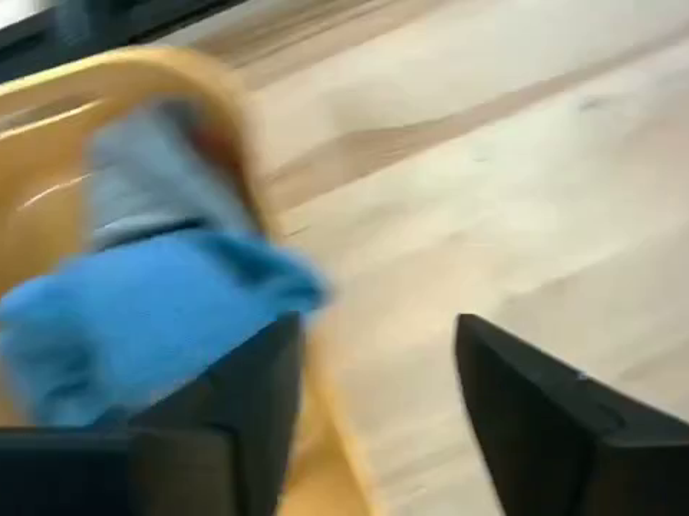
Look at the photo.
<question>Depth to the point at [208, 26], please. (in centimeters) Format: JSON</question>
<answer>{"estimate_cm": 22.5}</answer>
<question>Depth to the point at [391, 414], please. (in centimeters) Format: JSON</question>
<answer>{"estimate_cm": 25.1}</answer>
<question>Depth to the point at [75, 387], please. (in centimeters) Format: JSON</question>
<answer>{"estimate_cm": 17.4}</answer>
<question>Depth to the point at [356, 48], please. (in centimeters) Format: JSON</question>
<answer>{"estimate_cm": 23.2}</answer>
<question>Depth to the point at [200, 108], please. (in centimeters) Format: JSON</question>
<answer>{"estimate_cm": 16.7}</answer>
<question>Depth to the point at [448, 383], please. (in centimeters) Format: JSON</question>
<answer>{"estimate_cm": 25.2}</answer>
